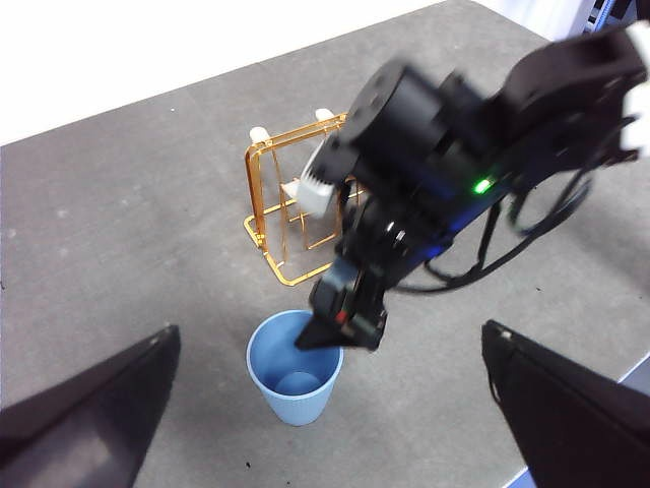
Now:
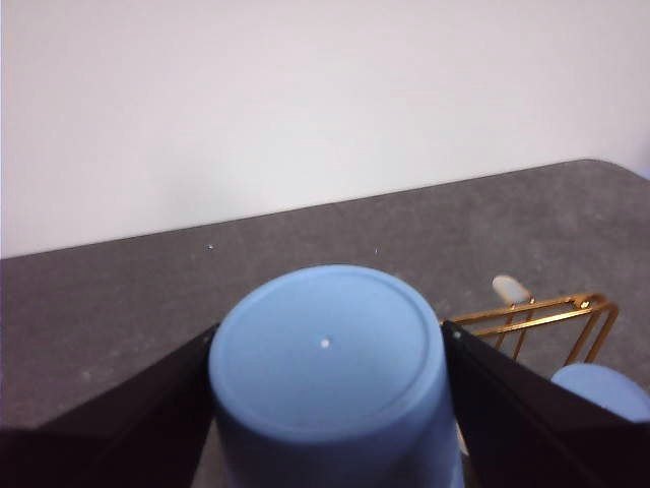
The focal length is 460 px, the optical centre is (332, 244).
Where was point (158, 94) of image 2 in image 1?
out of view
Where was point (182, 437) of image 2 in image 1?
on the gripper
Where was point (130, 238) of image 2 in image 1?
[104, 112]
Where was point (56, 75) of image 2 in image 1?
out of view
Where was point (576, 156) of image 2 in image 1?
out of view
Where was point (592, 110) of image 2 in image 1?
out of view
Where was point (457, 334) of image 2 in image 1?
on the gripper
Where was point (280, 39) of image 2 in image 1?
out of view
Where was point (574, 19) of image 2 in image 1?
out of view
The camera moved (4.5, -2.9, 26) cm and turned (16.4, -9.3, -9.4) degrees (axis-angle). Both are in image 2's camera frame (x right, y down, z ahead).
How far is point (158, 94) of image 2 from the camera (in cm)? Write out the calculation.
Same point in image 1: out of view, so can't triangulate
Depth by eye ≈ 54.7 cm
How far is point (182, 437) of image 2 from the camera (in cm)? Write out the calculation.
Same point in image 1: it moves with the camera, so can't triangulate
Depth by eye ≈ 10.2 cm
